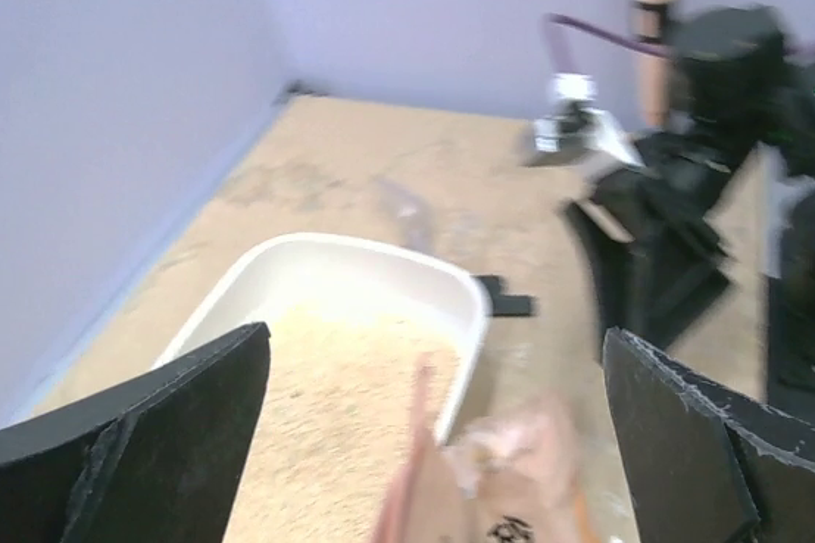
distance gripper fingertips→the bag at (x=484, y=515) in centimetres? Round it.
Answer:
25 centimetres
